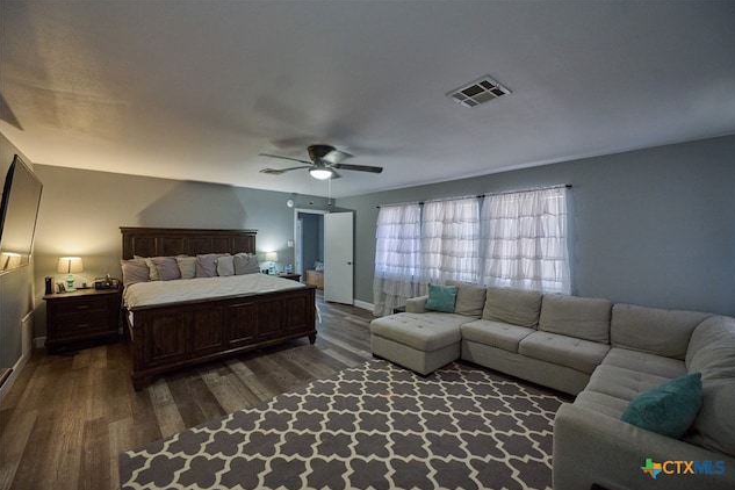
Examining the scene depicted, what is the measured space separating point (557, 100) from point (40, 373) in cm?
555

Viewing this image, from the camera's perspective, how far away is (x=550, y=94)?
1.98 metres

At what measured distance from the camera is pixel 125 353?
373 cm

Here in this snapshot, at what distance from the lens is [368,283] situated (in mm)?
6182

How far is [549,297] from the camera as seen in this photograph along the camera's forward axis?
3385 millimetres

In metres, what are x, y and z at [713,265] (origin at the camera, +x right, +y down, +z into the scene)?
(3.25, 0.19, 2.71)

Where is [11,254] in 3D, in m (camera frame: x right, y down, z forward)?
(-2.81, 0.08, 2.30)

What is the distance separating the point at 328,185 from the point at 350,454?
4407mm

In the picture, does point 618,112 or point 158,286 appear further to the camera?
point 158,286

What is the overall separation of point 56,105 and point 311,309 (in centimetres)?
322

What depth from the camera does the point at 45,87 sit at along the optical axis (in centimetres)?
190

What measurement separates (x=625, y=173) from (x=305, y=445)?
13.5 feet

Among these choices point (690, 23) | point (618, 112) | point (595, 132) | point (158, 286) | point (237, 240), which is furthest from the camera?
point (237, 240)

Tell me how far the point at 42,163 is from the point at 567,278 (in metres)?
6.94

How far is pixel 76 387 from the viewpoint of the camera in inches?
113

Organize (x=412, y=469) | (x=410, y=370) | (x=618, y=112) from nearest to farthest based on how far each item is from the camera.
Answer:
(x=412, y=469) → (x=618, y=112) → (x=410, y=370)

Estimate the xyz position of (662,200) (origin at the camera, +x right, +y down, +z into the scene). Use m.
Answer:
(3.02, -0.46, 2.95)

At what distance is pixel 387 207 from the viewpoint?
18.8ft

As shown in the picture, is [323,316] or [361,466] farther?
[323,316]

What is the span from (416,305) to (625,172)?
112 inches

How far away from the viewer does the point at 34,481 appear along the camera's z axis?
1.77m

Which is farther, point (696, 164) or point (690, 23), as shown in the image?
point (696, 164)

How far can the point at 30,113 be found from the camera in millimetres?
2302
